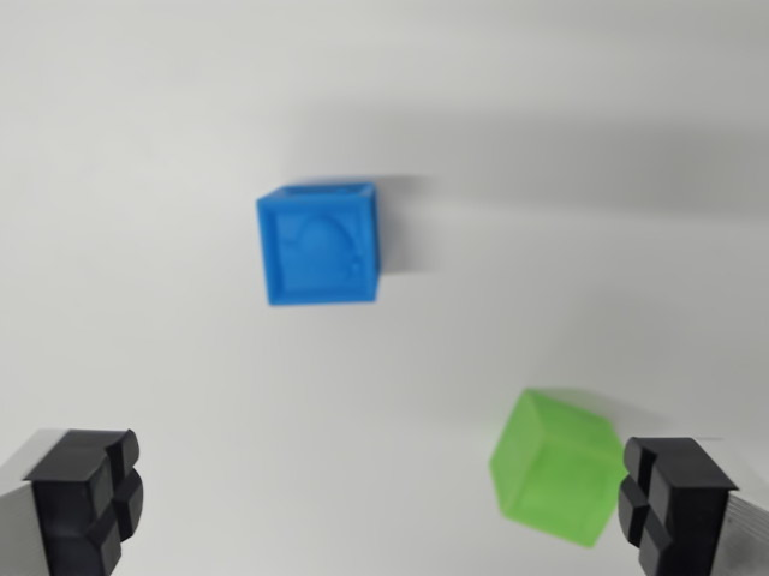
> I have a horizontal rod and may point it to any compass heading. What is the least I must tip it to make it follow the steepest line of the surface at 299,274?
4 deg
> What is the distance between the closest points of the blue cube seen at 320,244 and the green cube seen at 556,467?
11 cm
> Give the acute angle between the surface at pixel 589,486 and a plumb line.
89 deg
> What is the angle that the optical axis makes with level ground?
75 deg
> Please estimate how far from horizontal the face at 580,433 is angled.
87 deg
